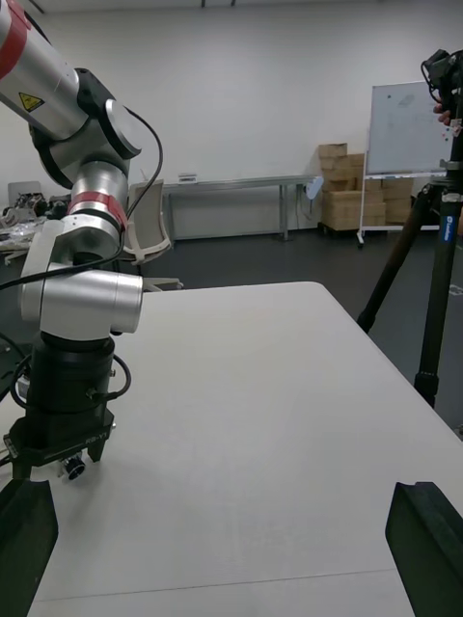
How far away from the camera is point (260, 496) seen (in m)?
0.45

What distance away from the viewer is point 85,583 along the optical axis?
1.189ft

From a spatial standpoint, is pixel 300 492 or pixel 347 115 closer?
pixel 300 492

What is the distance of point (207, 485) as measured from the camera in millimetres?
469

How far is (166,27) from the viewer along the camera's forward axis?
444.4 cm

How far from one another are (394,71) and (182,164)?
9.574ft

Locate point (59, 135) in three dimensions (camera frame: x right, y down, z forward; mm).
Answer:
(-213, -223, 481)

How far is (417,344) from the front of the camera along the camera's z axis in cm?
246.3

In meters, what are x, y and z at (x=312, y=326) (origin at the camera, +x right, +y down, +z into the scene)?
(0.200, 0.039, 0.886)

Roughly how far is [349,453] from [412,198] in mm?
5060

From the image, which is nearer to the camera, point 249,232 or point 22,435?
point 22,435

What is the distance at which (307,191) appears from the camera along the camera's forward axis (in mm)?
5026

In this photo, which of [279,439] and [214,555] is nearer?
[214,555]

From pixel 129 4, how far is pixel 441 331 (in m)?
5.22

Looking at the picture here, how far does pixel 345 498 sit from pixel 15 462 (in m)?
0.38

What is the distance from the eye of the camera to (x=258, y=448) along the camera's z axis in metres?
0.52

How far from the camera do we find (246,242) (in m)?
5.13

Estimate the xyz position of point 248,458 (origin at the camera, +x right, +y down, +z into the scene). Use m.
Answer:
(0.030, 0.200, 0.507)

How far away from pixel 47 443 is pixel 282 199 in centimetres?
505.4

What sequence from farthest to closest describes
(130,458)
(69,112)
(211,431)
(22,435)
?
(211,431) > (130,458) > (69,112) > (22,435)

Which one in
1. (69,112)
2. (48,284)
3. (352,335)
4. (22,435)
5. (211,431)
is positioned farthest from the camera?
(352,335)

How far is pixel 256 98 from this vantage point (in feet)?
15.56

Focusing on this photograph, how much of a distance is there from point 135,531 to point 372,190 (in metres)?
4.96
